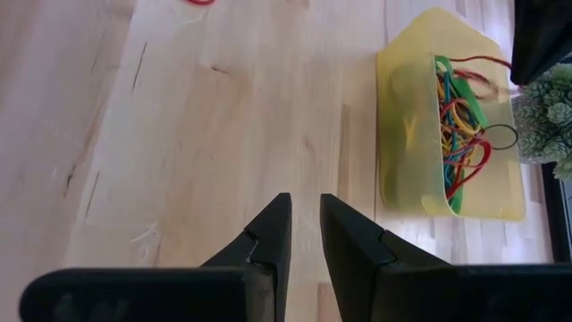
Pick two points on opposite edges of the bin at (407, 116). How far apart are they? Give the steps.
Actual size ≈ 13.8 cm
Opposite edges: (377, 119), (512, 112)
Apparent size = √((512 - 377)² + (119 - 112)²) = 135 px
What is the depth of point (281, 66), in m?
0.242
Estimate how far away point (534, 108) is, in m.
0.329
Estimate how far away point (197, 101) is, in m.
0.201
